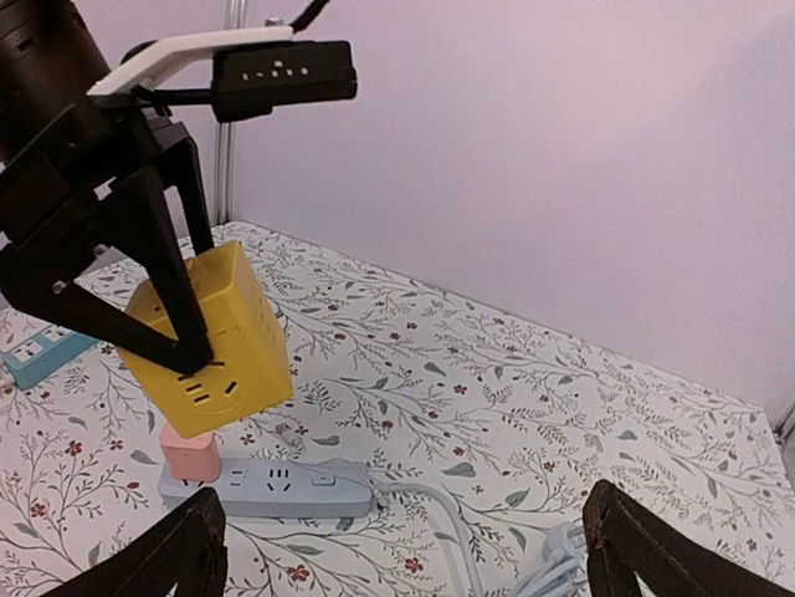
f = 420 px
Query: Estimate the left/right move needed to align the gripper with the pink plug @ (191, 459).
Result: Left: 6.1 in.
Query: how far do the fingers have to go forward to get to the pink plug @ (191, 459)
Result: 5.4 in.
Query: Which sits nearest the claw tips: the power strip @ (255, 488) or the yellow plug @ (244, 382)?
Result: The yellow plug.
